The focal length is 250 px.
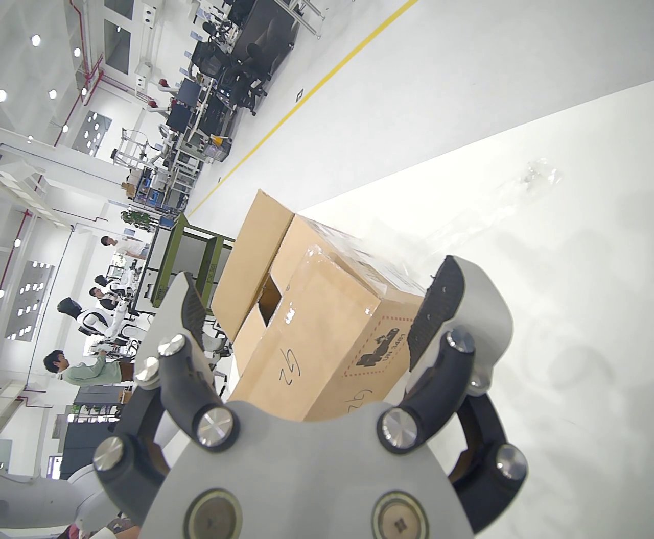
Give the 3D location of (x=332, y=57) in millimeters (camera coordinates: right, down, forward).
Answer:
(133, -1838, 2127)

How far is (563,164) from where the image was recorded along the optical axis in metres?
0.270

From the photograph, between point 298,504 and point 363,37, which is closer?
point 298,504

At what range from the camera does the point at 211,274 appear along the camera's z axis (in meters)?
1.902

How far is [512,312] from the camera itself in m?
0.281

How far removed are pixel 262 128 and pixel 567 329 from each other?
137.86 inches

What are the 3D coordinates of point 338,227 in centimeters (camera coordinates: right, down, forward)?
(4.7, -7.5, 58.4)

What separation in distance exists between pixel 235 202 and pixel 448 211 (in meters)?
3.155

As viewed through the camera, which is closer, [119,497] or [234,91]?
[119,497]

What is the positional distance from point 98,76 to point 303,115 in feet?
18.716

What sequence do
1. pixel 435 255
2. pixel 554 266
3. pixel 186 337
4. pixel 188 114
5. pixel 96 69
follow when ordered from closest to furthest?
pixel 186 337, pixel 554 266, pixel 435 255, pixel 188 114, pixel 96 69

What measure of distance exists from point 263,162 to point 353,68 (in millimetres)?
1359

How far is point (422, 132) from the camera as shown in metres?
1.197

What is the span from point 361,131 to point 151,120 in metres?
5.670

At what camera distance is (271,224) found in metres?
0.454

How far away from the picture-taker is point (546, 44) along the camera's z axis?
814 millimetres

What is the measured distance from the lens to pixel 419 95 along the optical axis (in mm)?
1266

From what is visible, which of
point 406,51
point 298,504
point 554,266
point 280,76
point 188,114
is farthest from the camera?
point 188,114

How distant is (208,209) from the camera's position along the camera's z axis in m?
4.135

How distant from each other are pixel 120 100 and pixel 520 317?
743.6cm

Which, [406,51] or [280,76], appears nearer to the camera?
[406,51]

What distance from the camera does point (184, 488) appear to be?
4.7cm

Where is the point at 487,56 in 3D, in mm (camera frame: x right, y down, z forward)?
(770, -914, 1001)
